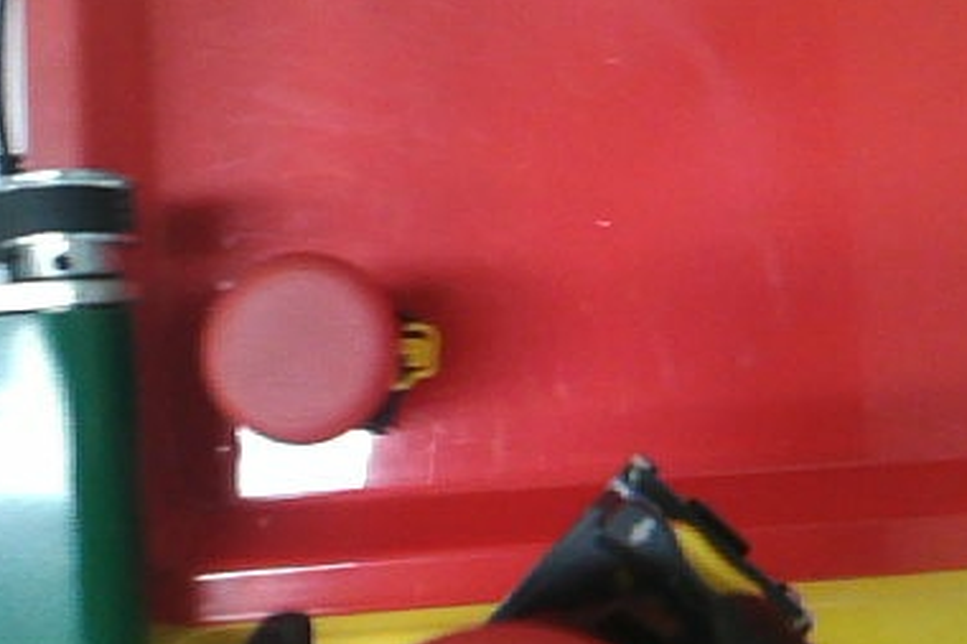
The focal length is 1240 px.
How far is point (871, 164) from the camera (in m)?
0.327
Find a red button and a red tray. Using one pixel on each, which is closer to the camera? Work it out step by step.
Red button: at (299, 342), depth ≈ 24.6 cm
Red tray: at (830, 148), depth ≈ 32.7 cm
Depths: 24.6 < 32.7
Closer to the camera: red button
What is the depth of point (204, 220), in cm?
32.0
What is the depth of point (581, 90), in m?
0.326
